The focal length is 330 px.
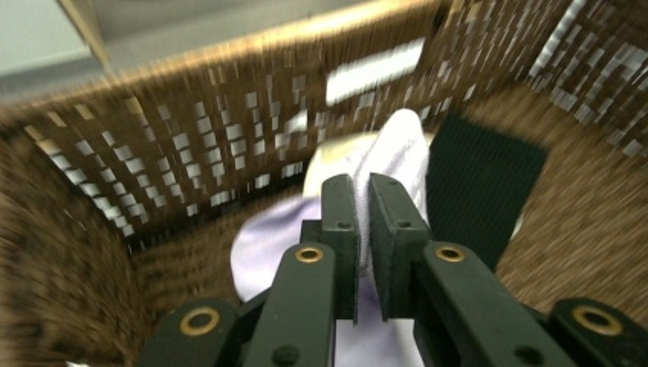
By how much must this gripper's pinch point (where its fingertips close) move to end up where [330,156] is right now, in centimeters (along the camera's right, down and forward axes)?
(-0.5, -2.6, 11.4)

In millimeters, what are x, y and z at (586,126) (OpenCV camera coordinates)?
(227, -50, 285)

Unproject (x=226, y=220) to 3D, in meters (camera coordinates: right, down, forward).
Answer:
(-0.067, 0.026, 0.228)

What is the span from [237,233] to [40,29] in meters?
1.299

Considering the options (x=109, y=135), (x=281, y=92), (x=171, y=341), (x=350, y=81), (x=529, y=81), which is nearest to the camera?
(x=171, y=341)

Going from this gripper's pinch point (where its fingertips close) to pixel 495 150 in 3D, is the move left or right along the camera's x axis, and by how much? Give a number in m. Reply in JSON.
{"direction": "right", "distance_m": 0.105}

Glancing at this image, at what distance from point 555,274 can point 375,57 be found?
183mm

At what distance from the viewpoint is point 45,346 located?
9.5 centimetres

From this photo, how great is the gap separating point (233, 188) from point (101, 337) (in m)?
0.113

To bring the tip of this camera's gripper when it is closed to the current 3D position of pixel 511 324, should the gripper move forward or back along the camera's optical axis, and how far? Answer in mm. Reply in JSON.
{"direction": "back", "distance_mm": 61}

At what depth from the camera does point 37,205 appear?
12.1 cm

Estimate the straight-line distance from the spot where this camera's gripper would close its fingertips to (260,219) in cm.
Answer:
10.4

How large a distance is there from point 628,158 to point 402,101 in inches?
7.71

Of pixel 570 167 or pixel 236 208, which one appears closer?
pixel 236 208

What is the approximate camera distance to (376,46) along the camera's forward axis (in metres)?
0.196

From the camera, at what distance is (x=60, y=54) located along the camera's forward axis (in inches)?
44.55

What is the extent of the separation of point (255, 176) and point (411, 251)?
16.1 cm

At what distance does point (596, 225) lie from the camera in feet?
0.774

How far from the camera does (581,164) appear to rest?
264 mm

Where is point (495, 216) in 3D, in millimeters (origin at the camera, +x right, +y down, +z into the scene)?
(107, 20, 207)

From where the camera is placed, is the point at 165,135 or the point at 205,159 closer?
the point at 165,135

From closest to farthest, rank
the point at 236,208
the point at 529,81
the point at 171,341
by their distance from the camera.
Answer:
the point at 171,341 → the point at 236,208 → the point at 529,81

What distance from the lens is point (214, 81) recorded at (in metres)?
0.160

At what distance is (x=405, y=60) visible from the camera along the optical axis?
217 mm

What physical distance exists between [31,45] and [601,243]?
59.41 inches

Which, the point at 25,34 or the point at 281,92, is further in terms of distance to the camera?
the point at 25,34

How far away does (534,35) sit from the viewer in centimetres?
27.1
